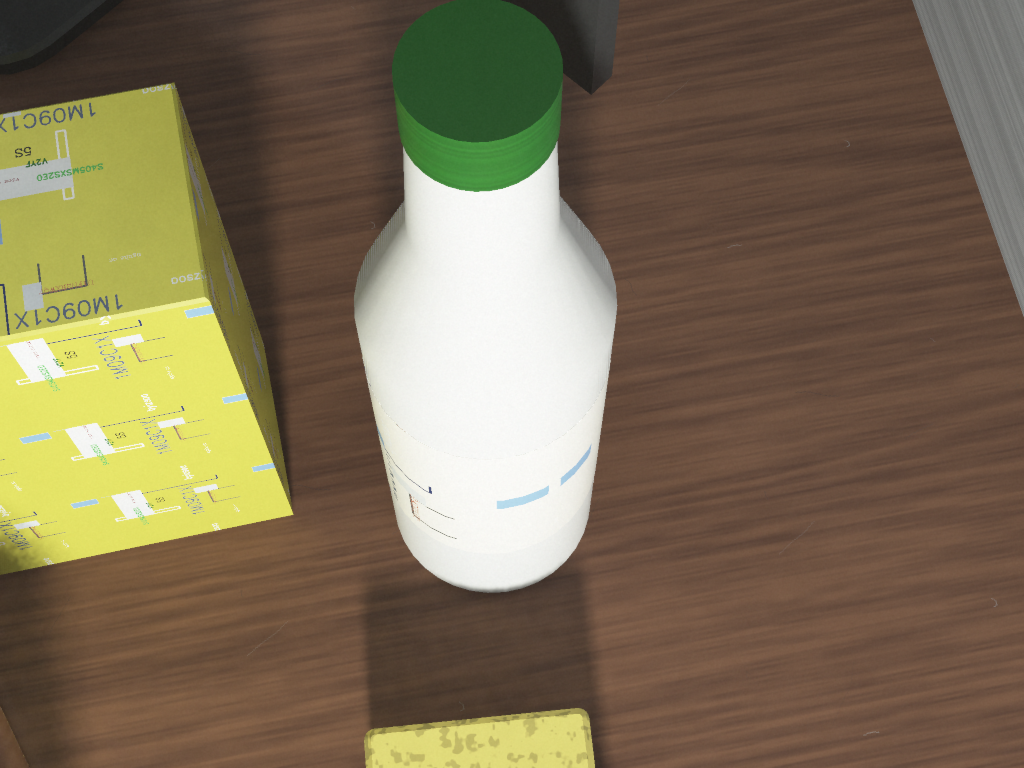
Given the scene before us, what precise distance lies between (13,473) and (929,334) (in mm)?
283

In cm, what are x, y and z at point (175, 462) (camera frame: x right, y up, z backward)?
(-9.0, -2.1, -43.7)

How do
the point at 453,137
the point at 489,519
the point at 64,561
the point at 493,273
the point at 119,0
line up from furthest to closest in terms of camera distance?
the point at 119,0
the point at 64,561
the point at 489,519
the point at 493,273
the point at 453,137

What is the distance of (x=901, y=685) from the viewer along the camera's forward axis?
475 millimetres

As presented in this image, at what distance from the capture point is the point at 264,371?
0.493 meters

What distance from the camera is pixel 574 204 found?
0.537 metres

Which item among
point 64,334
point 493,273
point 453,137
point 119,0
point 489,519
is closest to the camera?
point 453,137

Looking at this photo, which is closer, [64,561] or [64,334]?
[64,334]

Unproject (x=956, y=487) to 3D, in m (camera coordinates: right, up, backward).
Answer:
(0.136, -0.032, -0.498)

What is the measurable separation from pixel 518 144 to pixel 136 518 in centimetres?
23.0

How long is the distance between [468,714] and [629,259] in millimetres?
157

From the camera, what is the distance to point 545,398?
1.171ft

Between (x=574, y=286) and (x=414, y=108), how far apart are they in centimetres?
7.5

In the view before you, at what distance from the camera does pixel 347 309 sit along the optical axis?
20.55 inches

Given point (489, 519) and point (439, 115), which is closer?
point (439, 115)

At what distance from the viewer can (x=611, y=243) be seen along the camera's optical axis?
0.531 meters

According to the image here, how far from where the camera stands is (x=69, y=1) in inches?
21.91

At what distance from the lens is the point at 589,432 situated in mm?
401

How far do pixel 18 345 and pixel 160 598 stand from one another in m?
0.147

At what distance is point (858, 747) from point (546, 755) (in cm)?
9.4

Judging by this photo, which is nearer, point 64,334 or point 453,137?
point 453,137

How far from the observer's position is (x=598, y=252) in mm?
364

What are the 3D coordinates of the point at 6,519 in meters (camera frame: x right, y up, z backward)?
(-0.139, -0.037, -0.448)
